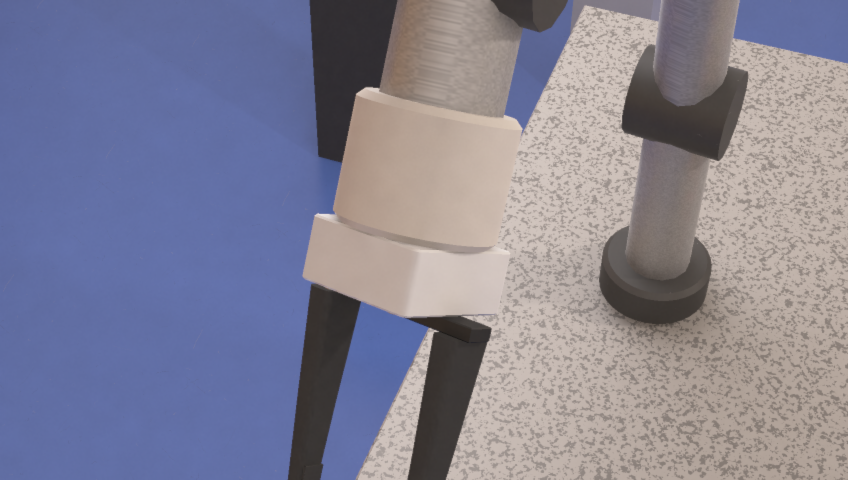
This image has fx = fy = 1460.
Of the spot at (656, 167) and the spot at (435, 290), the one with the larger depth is the spot at (656, 167).
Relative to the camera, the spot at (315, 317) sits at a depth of 59.9 centimetres.
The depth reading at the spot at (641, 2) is 236.9 centimetres.
